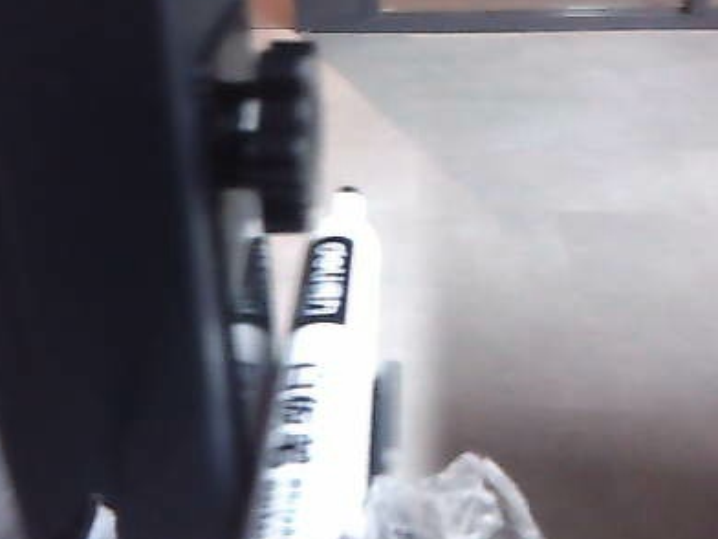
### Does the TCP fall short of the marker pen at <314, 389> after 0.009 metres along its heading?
Yes

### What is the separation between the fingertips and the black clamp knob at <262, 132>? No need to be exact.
0.04 metres away.

